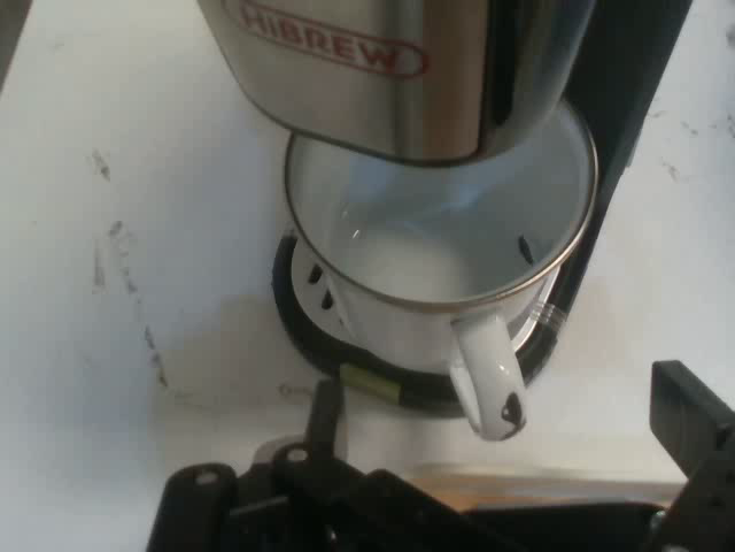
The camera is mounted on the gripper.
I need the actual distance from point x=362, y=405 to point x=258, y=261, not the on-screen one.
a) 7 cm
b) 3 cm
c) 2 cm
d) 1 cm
a)
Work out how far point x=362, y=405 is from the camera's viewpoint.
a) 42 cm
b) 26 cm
b)
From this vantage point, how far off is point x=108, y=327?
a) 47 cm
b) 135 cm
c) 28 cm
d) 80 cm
c)
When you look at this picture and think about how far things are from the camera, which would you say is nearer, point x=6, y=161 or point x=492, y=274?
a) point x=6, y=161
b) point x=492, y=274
b)
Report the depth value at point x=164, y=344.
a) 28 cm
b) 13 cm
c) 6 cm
a)
